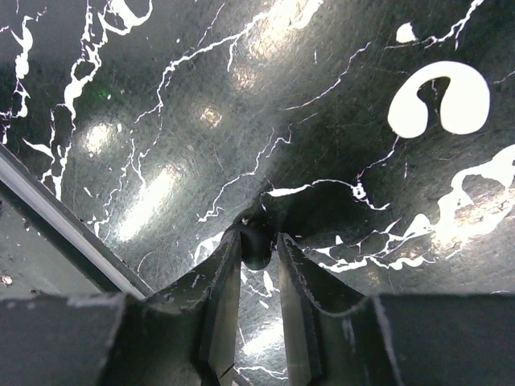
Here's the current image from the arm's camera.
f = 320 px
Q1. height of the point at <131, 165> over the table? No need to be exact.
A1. Roughly 0.00 metres.

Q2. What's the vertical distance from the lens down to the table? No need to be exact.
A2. Roughly 0.12 metres.

